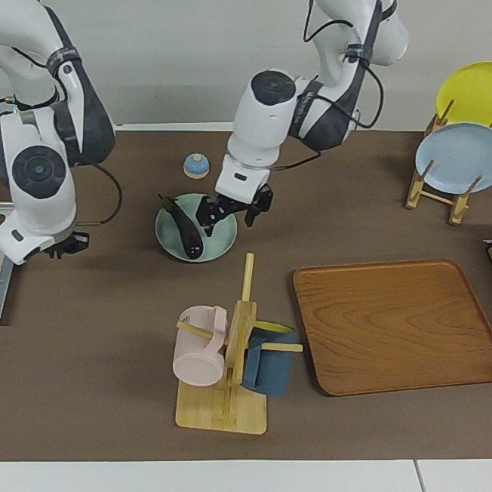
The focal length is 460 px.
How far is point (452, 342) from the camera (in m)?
0.909
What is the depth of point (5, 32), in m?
0.693
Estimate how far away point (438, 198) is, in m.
1.113
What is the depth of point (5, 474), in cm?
76.7
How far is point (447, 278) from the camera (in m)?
0.993
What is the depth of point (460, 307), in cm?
95.5
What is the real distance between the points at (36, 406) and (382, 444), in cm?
61.0
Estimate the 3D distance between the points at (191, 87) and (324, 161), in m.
0.893
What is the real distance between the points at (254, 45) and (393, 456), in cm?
144.0
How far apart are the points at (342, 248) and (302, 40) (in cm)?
104.2
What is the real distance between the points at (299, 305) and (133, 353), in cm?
34.7
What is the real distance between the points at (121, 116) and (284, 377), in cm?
154.2
